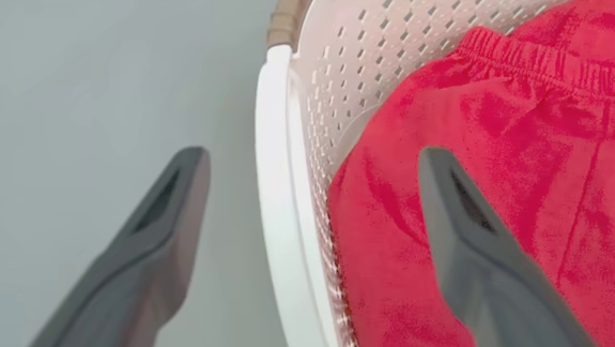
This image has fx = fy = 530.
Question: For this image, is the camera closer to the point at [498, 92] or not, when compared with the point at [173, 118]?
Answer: yep

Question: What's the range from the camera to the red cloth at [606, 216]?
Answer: It's 0.220 meters away.

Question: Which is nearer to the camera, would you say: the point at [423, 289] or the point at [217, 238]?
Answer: That would be the point at [423, 289].

